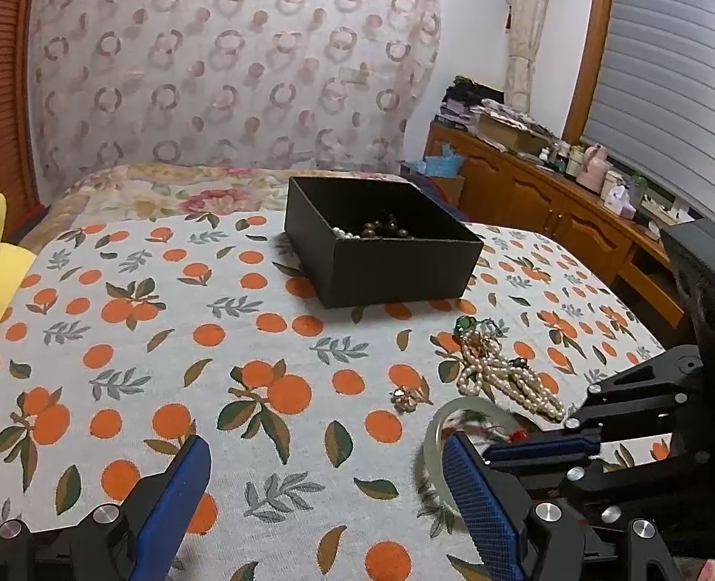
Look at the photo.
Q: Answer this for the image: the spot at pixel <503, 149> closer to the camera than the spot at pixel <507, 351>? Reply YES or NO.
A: NO
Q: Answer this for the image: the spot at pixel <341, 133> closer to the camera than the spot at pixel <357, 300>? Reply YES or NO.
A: NO
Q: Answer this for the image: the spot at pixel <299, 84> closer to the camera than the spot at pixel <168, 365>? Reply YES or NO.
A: NO
